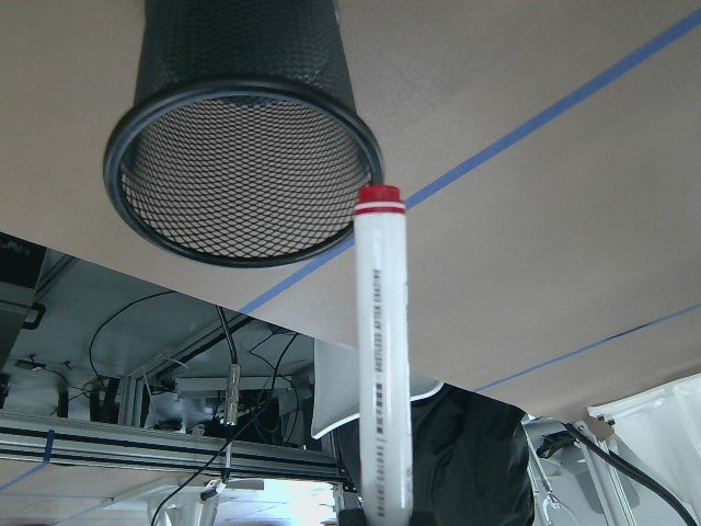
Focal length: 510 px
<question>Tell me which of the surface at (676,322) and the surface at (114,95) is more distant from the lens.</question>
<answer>The surface at (676,322)</answer>
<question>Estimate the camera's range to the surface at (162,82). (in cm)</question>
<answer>15.8 cm</answer>
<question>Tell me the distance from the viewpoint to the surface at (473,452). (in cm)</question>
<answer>94.7 cm</answer>
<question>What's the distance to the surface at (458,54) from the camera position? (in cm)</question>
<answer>25.6 cm</answer>
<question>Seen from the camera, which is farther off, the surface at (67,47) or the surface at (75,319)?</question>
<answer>The surface at (75,319)</answer>
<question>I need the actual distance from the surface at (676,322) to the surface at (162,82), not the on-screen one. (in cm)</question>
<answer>63.4 cm</answer>
